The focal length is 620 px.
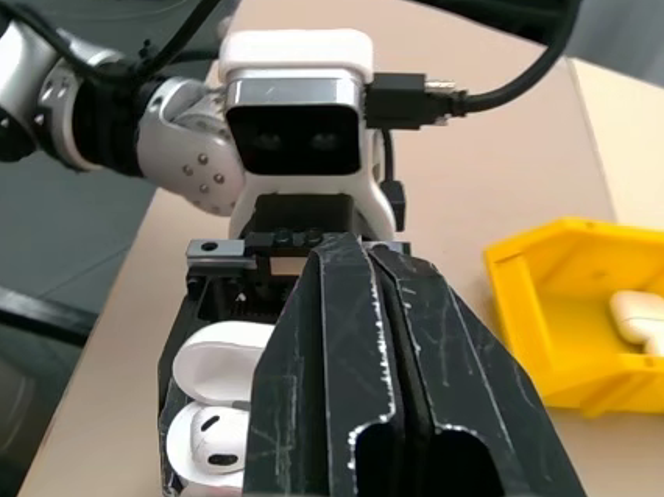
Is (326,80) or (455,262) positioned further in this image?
(455,262)

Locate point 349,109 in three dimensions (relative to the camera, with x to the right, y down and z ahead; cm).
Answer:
(0.5, -4.1, 17.7)

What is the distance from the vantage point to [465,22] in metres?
0.697

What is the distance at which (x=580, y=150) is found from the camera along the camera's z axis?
23.95 inches

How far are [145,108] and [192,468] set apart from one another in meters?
0.202

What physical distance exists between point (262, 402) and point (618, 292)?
1.529ft

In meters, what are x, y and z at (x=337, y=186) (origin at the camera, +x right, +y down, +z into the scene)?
(0.002, -0.022, 0.210)

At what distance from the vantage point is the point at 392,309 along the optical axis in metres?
0.074

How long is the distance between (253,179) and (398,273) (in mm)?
138

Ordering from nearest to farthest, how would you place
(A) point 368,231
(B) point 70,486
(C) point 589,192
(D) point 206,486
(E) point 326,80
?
(D) point 206,486 → (E) point 326,80 → (A) point 368,231 → (B) point 70,486 → (C) point 589,192

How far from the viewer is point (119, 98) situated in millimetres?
301

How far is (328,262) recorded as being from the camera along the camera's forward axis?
3.10 inches

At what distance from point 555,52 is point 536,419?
18.9cm

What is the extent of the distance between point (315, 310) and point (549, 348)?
341 mm

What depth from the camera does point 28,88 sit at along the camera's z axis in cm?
30.1

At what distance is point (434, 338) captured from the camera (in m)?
0.069

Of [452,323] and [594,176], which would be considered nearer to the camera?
[452,323]

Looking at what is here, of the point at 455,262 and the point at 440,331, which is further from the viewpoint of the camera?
the point at 455,262

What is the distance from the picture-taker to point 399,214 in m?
0.252

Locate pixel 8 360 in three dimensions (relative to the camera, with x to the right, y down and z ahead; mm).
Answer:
(-262, 91, 491)

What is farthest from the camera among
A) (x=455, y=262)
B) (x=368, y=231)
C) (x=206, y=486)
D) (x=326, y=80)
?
(x=455, y=262)

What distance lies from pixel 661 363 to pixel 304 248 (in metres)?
0.268

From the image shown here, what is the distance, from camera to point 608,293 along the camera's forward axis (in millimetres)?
474
